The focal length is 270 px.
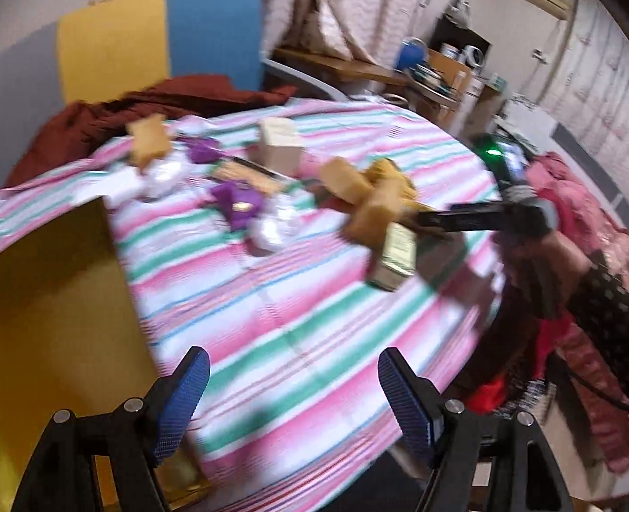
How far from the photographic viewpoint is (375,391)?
7.97 inches

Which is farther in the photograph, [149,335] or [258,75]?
[258,75]

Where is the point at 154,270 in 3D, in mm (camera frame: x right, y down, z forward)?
(-150, 12, 223)

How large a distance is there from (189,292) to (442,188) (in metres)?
0.447

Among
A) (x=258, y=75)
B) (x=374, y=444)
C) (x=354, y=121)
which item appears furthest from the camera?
(x=258, y=75)

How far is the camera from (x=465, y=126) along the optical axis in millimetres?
1972

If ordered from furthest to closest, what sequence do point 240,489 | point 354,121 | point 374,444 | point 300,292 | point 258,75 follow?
point 258,75 > point 354,121 > point 300,292 > point 374,444 > point 240,489

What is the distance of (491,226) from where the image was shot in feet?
0.739

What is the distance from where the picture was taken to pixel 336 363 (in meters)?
0.210

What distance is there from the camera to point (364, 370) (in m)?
0.212

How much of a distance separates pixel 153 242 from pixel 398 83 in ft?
4.205

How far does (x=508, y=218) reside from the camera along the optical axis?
0.210 meters

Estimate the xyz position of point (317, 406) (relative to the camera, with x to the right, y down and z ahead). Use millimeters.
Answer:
(4, 114, 185)

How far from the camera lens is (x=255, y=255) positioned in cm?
26.1

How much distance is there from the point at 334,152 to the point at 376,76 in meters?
0.845

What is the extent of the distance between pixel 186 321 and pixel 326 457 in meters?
0.156

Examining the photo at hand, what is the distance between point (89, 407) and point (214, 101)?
56.2 centimetres

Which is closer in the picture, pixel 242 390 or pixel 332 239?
pixel 242 390

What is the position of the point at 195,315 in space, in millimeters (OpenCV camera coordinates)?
(-99, 49, 207)

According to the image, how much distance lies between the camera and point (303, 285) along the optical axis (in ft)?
0.821

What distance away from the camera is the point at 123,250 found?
0.231 m

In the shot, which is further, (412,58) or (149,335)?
(412,58)

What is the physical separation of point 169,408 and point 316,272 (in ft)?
0.671
